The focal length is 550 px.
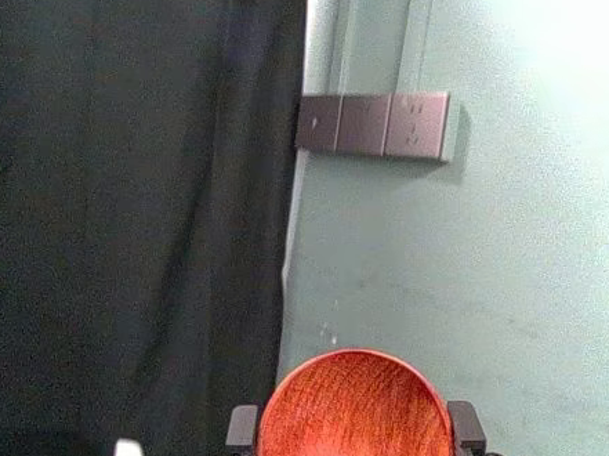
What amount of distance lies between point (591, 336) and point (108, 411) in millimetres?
690

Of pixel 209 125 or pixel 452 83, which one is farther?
pixel 209 125

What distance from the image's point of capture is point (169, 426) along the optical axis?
0.896 metres

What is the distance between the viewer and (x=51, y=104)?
2.366 feet

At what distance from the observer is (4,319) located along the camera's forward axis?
73.6 centimetres

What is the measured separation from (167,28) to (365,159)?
13.65 inches

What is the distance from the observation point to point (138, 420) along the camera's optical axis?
0.869 meters

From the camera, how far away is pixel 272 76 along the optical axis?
86.4 centimetres

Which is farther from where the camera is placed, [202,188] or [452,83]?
[202,188]

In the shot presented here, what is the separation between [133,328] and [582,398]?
0.623 m

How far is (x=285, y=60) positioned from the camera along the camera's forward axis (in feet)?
2.847

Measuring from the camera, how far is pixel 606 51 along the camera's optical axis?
24.10 inches

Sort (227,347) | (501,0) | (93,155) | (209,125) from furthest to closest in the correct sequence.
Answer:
(227,347) → (209,125) → (93,155) → (501,0)

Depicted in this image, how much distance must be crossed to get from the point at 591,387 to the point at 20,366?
0.740 meters

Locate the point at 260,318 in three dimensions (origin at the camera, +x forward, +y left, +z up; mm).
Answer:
(904, 73, -150)

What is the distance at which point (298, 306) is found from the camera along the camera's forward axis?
917mm

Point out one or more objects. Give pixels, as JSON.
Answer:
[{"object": "bowl", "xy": [355, 452]}]

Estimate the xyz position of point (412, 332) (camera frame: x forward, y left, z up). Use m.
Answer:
(0.771, -0.153, -0.148)
